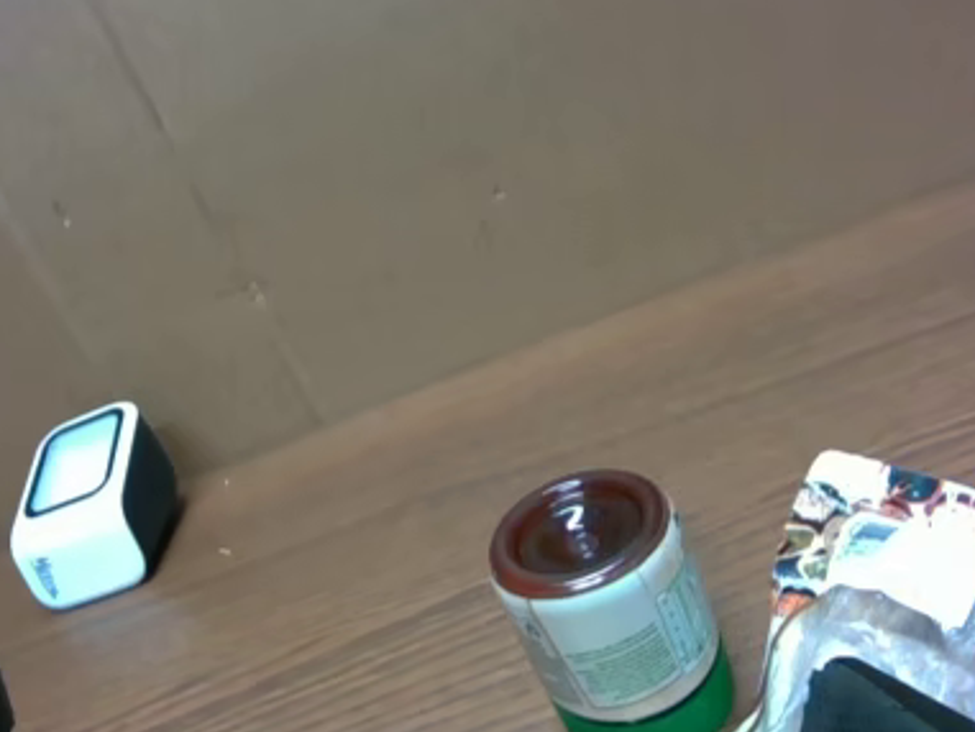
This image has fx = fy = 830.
Width-wise, the scanner near (x=93, y=502) comes in at 12 cm.
The scanner near (x=93, y=502) and the jar near (x=610, y=610) sit about 39 cm from each other.
The camera sees the jar near (x=610, y=610) at a depth of 25 cm.
